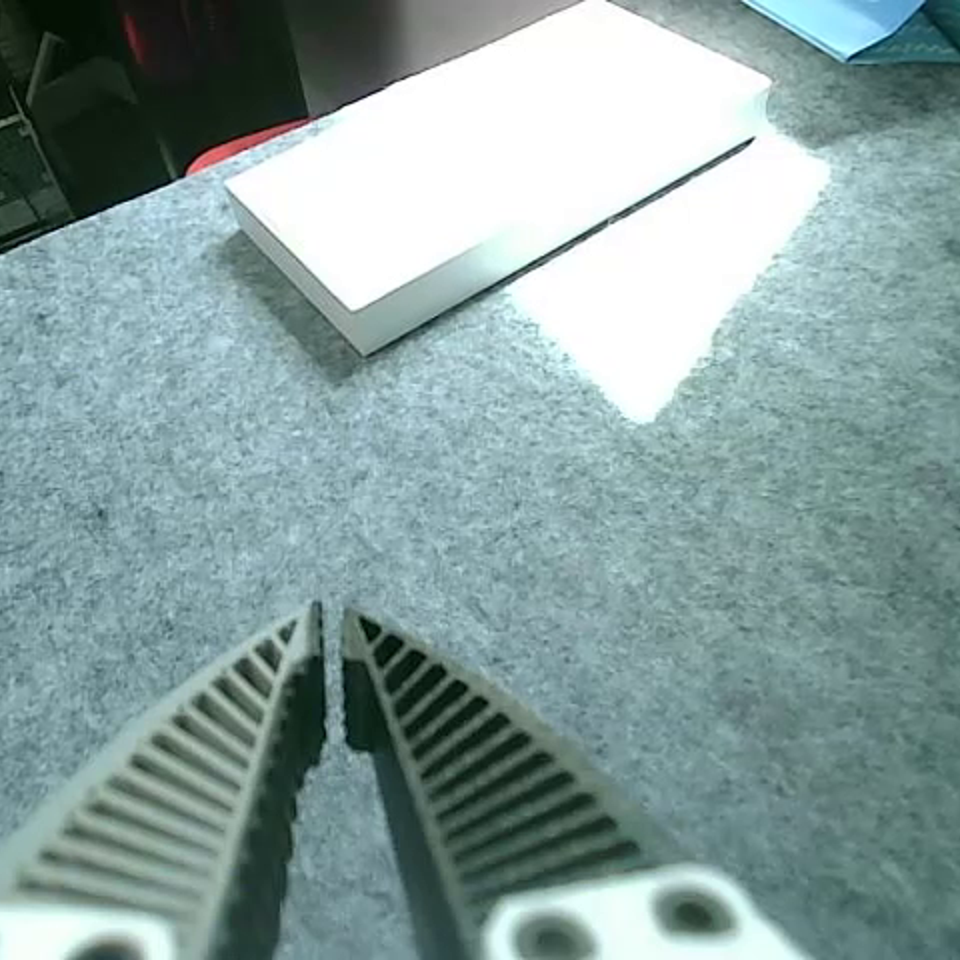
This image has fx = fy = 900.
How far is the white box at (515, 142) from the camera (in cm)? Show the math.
True size ≈ 18.9 cm
Edges: (284, 272), (691, 44)
Size in the image = √((691 − 284)² + (272 − 44)²) = 467 px
Depth = focal length × true size ÷ size in the image = 900 × 18.9 ÷ 467 = 36.4 cm
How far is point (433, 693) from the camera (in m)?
0.111
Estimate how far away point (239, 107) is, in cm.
106.9
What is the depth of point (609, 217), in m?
0.338
